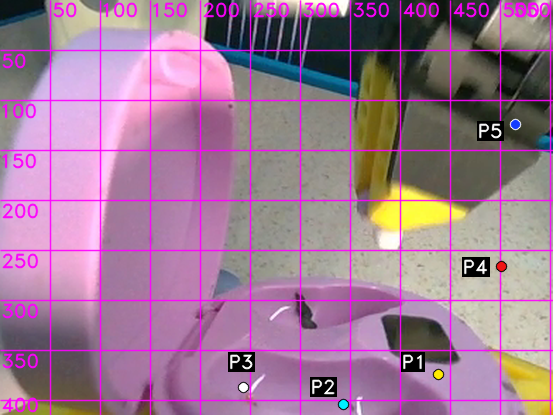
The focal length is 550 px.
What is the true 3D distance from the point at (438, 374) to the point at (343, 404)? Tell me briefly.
Approximately 1.1 cm.
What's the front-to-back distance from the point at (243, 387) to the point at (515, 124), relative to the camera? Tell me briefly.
By about 11.9 cm.
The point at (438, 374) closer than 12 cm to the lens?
yes
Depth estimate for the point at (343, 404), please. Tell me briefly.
6.2 cm or so.
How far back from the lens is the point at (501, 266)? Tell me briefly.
It's roughly 42.2 cm from the lens.
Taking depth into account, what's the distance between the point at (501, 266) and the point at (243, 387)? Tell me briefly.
It comes to 40.3 cm.
